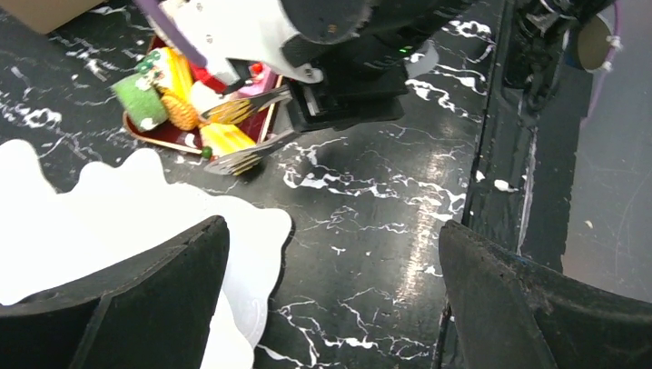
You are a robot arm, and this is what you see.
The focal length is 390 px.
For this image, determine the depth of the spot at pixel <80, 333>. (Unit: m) 0.066 meters.
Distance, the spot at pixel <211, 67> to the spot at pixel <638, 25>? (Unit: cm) 59.6 centimeters.
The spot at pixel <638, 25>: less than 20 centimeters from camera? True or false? False.
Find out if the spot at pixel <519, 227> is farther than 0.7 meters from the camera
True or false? False.
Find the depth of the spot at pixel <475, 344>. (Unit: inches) 4.2 inches.
